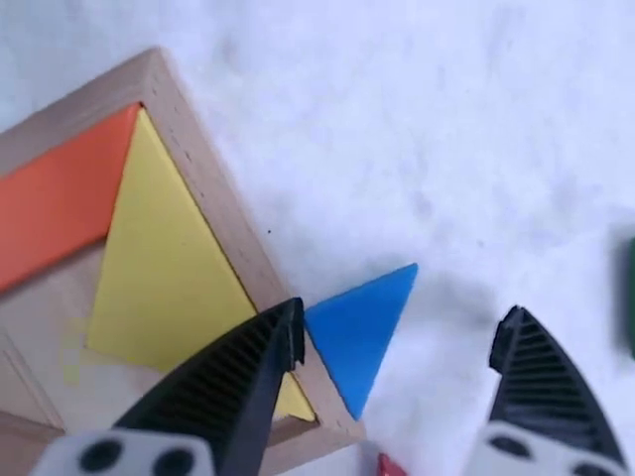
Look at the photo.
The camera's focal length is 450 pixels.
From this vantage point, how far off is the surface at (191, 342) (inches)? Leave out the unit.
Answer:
5.3
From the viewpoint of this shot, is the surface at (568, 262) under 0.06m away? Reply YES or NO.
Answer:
NO
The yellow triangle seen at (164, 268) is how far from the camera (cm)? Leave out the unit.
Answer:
12.8
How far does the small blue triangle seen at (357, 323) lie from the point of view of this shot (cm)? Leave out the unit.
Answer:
13.0
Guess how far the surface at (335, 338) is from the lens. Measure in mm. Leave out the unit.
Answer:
132
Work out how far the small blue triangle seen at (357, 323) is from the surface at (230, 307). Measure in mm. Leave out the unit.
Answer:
37
